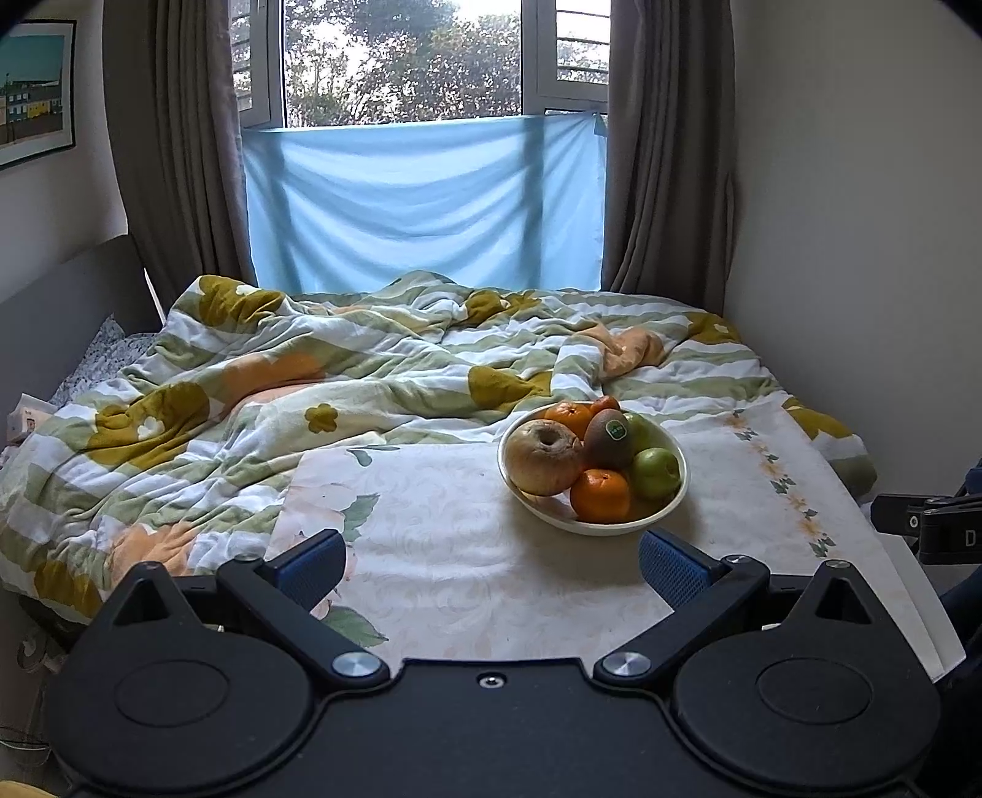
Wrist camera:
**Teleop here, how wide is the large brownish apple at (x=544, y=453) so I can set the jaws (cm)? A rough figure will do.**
around 7 centimeters

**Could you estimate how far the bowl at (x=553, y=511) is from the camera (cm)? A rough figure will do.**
around 42 centimeters

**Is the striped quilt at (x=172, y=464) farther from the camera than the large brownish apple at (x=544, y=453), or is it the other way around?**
the striped quilt

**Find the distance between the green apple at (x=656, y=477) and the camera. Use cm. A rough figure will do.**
around 42 centimeters

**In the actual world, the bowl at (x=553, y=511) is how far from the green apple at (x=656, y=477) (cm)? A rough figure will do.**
around 10 centimeters

